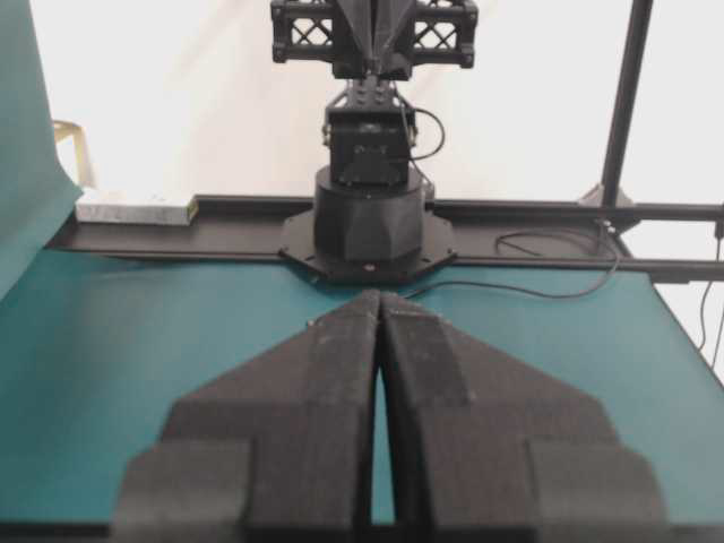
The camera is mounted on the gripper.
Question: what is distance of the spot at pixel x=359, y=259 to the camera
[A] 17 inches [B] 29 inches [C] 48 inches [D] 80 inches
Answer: [B]

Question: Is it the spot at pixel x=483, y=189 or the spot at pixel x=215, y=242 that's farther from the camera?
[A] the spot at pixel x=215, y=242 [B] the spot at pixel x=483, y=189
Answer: [B]

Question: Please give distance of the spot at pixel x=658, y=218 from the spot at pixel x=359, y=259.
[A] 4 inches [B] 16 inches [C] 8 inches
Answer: [B]

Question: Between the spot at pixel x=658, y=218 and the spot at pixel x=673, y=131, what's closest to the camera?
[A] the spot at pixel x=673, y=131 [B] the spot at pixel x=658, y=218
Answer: [B]

